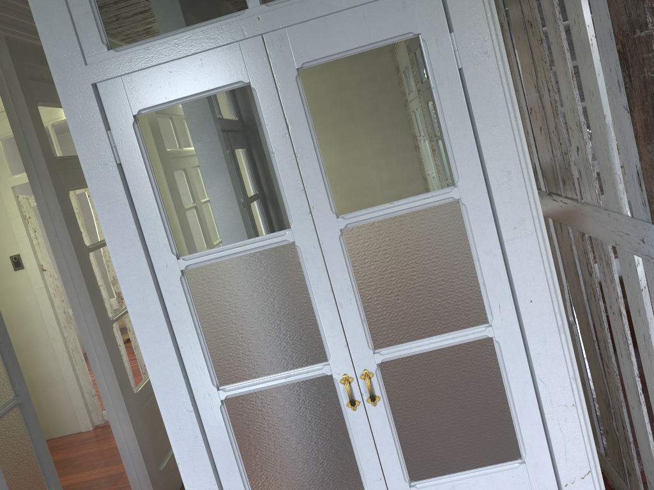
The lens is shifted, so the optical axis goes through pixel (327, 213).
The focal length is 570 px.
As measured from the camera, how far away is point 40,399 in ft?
16.1

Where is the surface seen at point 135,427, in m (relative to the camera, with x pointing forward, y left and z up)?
(3.12, 1.06, -1.18)

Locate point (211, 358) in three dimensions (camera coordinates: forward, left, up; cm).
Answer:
(177, 36, -45)

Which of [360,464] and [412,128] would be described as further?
[360,464]

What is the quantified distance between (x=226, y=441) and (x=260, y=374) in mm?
246

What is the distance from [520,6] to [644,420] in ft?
5.13

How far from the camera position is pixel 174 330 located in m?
1.75

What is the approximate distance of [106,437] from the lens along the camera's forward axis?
15.3 ft

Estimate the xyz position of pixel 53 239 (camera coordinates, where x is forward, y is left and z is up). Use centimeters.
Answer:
(298, 144, -14)

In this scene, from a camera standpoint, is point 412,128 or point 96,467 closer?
point 412,128

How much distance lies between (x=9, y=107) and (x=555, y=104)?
8.53 feet

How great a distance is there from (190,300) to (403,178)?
75 centimetres

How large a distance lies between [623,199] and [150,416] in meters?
2.91

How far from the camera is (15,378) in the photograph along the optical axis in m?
2.31

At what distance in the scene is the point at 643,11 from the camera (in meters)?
1.30

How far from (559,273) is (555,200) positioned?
1.41 feet

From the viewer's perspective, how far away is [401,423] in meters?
1.76

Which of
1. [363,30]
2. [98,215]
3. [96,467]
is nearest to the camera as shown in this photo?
[363,30]

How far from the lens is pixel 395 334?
1.72 m

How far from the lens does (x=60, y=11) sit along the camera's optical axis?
5.34 feet

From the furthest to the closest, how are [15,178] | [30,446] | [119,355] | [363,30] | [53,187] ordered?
1. [15,178]
2. [119,355]
3. [53,187]
4. [30,446]
5. [363,30]

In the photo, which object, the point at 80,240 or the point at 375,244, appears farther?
the point at 80,240

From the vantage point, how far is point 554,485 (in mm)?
1744
